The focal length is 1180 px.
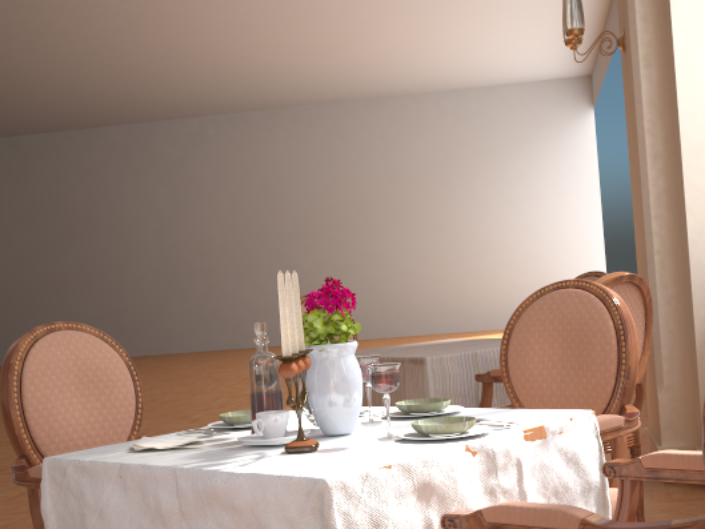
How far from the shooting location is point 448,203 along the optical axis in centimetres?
1958

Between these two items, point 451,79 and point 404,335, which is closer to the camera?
point 451,79

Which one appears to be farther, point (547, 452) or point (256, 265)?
point (256, 265)

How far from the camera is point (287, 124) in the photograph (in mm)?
20020

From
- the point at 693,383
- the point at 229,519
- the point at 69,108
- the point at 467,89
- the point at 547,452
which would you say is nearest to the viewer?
the point at 229,519

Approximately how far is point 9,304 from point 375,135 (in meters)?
7.08

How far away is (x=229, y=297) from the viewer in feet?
66.2

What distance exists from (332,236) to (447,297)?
85.9 inches

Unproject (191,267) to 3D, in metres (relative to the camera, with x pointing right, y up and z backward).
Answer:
(-2.76, -0.05, -20.27)

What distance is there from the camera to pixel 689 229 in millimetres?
4836

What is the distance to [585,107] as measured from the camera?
757 inches

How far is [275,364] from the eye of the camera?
7.51ft

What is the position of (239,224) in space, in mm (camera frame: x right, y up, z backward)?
(-1927, 676, -20147)

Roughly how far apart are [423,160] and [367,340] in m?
3.12

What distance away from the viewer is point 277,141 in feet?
65.8

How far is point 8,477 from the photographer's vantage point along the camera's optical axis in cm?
684

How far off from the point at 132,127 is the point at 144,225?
1708 mm

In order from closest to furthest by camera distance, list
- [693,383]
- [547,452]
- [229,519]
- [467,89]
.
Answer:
[229,519]
[547,452]
[693,383]
[467,89]

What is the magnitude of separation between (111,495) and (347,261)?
17.7m

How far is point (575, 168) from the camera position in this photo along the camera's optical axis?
19258mm

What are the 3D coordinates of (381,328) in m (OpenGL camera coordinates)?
(0.49, -1.07, -19.75)

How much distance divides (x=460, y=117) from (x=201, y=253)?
4940 millimetres
